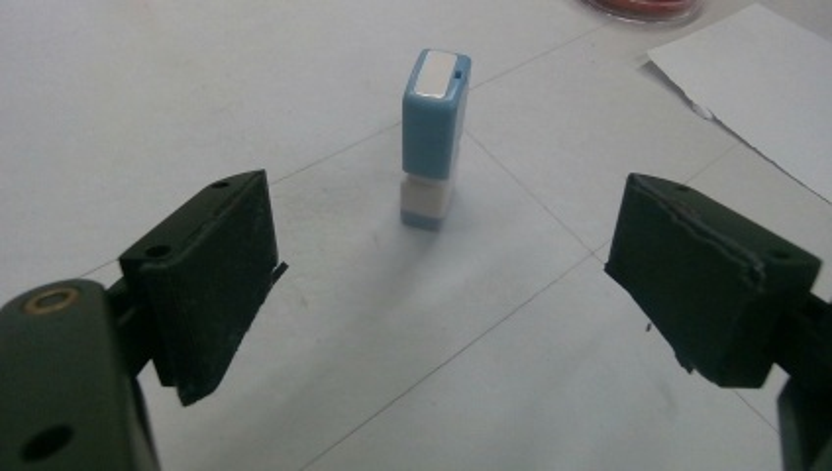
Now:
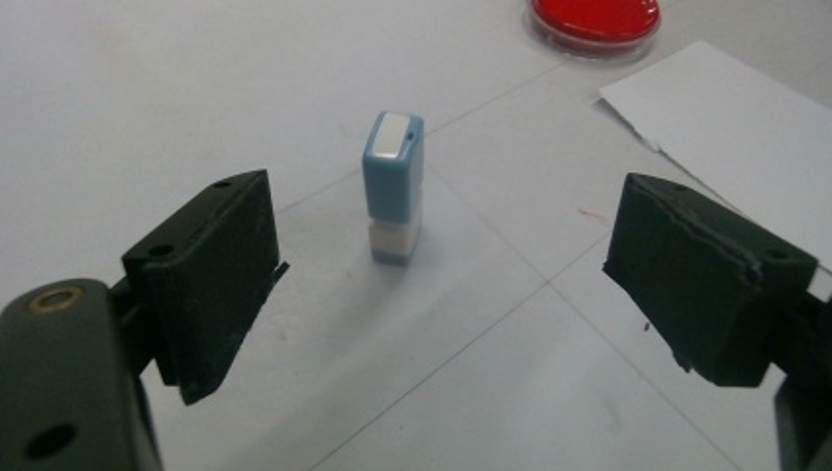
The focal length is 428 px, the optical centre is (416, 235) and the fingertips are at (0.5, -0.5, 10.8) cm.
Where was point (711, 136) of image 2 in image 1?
[769, 104]
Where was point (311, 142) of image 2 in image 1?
[334, 98]
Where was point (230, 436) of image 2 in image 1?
[248, 407]
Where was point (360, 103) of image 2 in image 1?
[386, 58]
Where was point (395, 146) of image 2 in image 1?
[441, 86]
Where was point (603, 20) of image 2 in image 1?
out of view
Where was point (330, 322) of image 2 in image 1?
[355, 288]
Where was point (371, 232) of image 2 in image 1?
[403, 191]
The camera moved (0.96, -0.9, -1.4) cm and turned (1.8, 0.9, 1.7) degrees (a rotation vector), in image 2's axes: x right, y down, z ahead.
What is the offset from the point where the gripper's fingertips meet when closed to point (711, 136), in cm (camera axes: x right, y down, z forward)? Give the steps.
Same point in image 1: (769, 104)
Lens distortion: small
Without the rotation = (769, 104) rotated by (-1.8, -0.9, -1.7) degrees = (751, 110)
Disparity in x = 751 - 711 = 40 px
Pixels from centre = 751 - 416 = 335 px
Depth = (focal length × move right - pixels from centre × move ahead) / disparity = (428 × 0.96 - 335 × (-1.4)) / 40 = (410.88 - (-469)) / 40 = 879.88 / 40 = 22.0 cm
Right of the camera ≈ 15.4 cm
Down from the camera ≈ -5.2 cm
From the fingertips = (right, down, depth) - fingertips = (15.4, -5.2, 22.0) - (0.5, -0.5, 10.8) = (14.9, -4.7, 11.2) cm
Would the fingertips close on that exact spot? no
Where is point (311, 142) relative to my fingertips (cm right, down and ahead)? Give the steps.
Same point in image 1: (334, 98)
Lens distortion: small
Without the rotation = (334, 98) rotated by (-1.8, -0.9, -1.7) degrees = (324, 115)
Disparity in y = 115 - 142 = -27 px
Pixels from centre = 115 - 235 = -120 px
Depth = (focal length × move down - pixels from centre × move ahead) / disparity = (428 × (-0.9) - (-120) × (-1.4)) / (-27) = (-385.2 - 168) / (-27) = -553.2 / (-27) = 20.5 cm
Right of the camera = (x - centre x) × depth / focal length = (311 - 416) × 20.5 / 428 = -5.0 cm
Down from the camera = (y - centre y) × depth / focal length = (142 - 235) × 20.5 / 428 = -4.5 cm
From the fingertips = (right, down, depth) - fingertips = (-5.0, -4.5, 20.5) - (0.5, -0.5, 10.8) = (-5.5, -4.0, 9.7) cm
Would the fingertips close on that exact spot? no
